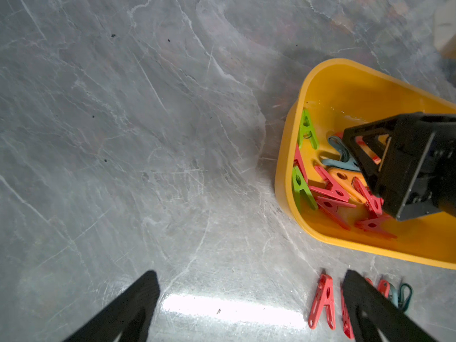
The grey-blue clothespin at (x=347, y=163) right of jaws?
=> yes
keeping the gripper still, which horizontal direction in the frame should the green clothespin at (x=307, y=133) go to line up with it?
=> left
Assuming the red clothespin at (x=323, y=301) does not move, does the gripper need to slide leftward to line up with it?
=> no
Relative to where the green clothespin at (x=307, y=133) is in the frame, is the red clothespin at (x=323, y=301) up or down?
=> down
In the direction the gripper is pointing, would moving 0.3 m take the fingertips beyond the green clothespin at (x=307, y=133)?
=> yes
